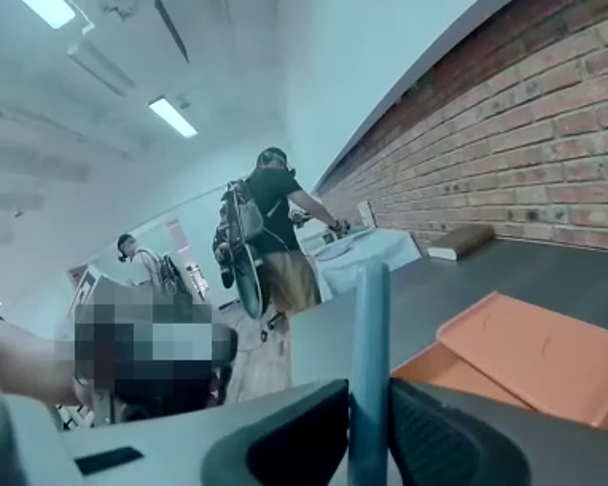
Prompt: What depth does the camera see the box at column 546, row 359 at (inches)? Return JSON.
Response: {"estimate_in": 6}

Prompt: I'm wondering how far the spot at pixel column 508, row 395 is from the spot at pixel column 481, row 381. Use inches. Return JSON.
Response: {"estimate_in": 2}

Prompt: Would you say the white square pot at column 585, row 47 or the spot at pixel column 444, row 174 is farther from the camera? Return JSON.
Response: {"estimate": null}

